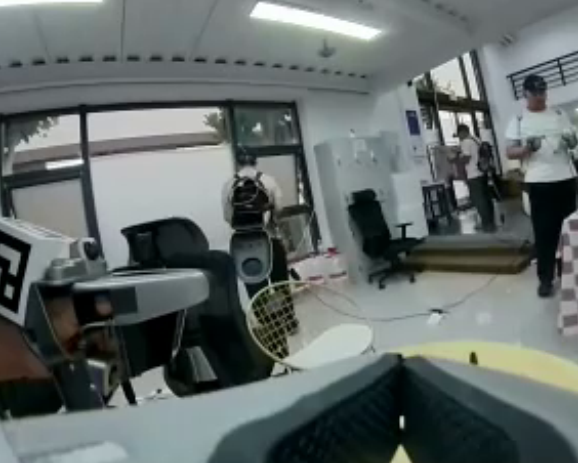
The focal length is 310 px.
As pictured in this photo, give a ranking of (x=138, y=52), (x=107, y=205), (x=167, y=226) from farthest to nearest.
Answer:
(x=107, y=205) → (x=138, y=52) → (x=167, y=226)

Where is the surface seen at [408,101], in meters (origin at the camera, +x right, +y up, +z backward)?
(2.018, 2.321, -4.887)

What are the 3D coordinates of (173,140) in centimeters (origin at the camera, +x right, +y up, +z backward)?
(-151.0, 111.8, -399.0)

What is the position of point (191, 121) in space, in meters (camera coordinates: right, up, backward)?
(-1.323, 1.394, -4.074)

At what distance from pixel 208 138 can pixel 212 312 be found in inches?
129.49

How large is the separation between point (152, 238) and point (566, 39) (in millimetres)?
8156

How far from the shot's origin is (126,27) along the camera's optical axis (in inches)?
103.81

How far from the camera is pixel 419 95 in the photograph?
16.159 feet

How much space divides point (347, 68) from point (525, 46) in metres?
4.43

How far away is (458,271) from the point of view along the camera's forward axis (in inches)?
127.02

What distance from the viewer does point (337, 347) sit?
1333mm

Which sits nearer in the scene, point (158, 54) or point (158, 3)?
point (158, 3)

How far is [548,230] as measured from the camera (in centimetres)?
188.1

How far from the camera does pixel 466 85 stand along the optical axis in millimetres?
5029

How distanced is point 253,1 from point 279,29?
0.59 metres

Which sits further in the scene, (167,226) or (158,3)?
(158,3)

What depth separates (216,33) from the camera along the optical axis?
3.00 m

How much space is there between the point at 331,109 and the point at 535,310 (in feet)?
12.64

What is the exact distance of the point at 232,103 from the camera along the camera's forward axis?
4.24 meters

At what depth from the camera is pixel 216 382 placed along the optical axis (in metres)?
1.44

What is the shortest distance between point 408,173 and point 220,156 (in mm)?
2695

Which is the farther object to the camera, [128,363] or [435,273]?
[435,273]

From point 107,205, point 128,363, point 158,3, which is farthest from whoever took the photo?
point 107,205
